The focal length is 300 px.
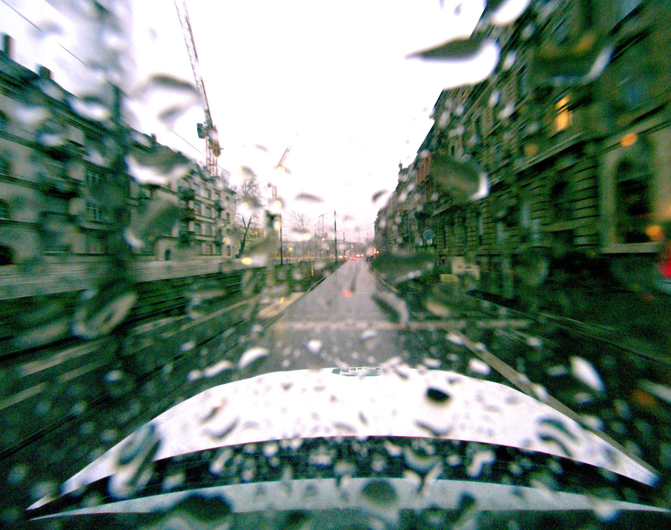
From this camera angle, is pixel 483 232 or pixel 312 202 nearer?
pixel 312 202

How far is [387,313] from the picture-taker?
7955mm

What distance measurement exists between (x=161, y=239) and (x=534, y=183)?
41.4 m

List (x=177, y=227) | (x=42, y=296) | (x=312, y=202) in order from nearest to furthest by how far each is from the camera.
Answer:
(x=42, y=296) → (x=312, y=202) → (x=177, y=227)

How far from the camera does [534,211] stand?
1636 centimetres

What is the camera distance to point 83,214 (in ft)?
95.2

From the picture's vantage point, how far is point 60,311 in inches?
415

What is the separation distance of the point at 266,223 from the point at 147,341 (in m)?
6.92

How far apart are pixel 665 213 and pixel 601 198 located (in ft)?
8.69

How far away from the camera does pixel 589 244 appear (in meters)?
12.6

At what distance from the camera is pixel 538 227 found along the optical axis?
53.1 feet

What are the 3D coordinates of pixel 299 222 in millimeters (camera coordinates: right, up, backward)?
(-2328, 2834, -20130)

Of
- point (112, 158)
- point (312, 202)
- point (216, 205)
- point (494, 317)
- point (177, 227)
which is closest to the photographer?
point (112, 158)

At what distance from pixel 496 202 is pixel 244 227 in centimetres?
5718

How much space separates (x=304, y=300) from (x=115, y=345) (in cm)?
715

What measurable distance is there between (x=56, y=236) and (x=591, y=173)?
37.6 m

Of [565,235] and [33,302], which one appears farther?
[565,235]

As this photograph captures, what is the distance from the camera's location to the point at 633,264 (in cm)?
1074

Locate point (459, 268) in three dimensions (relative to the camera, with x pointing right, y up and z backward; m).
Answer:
(7.37, -0.17, -17.29)

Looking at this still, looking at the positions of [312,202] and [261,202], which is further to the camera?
[261,202]

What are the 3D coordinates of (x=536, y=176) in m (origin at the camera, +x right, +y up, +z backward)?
(11.38, 4.96, -16.11)

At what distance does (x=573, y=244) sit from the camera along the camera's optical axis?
1575 cm

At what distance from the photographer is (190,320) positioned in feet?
15.5
